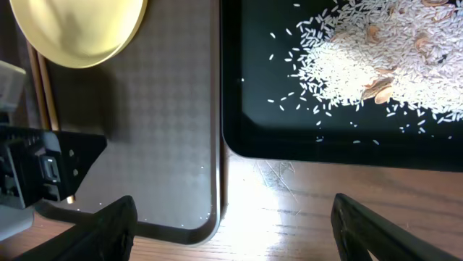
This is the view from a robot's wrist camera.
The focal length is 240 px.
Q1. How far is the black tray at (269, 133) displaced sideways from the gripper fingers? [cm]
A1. 4.1 to the right

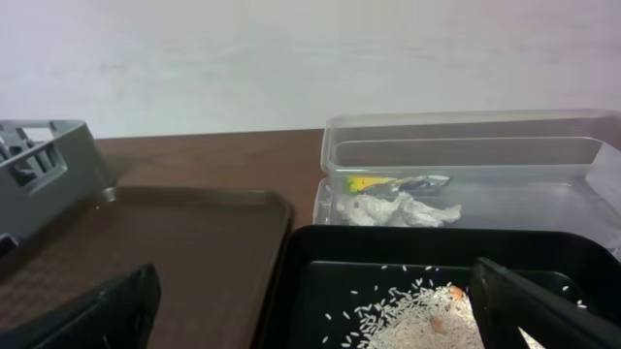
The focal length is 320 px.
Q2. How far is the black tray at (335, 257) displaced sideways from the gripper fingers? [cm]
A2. 2.6 to the right

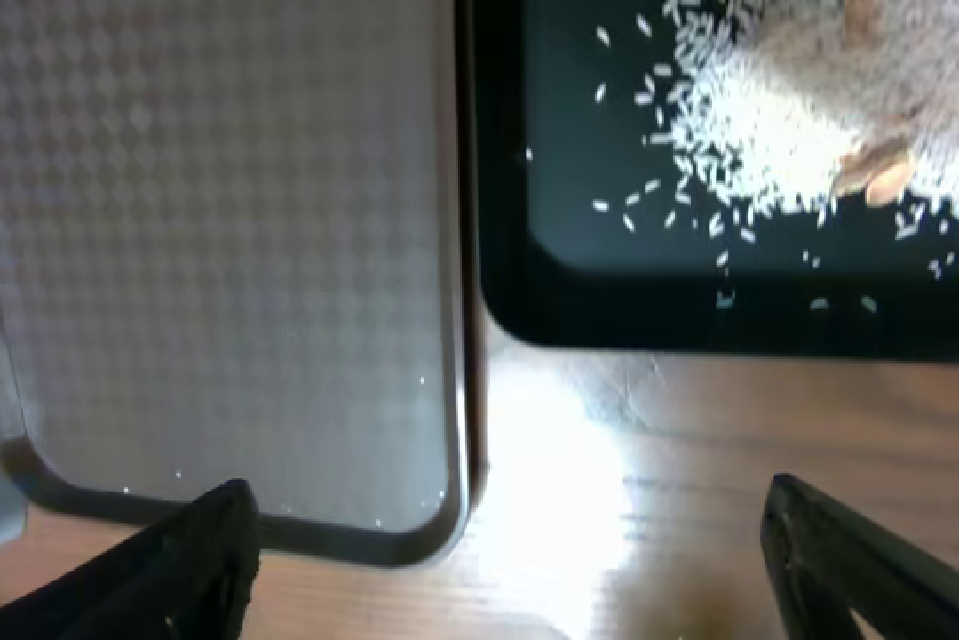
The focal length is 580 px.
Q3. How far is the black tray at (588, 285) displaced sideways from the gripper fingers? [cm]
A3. 3.6 to the right

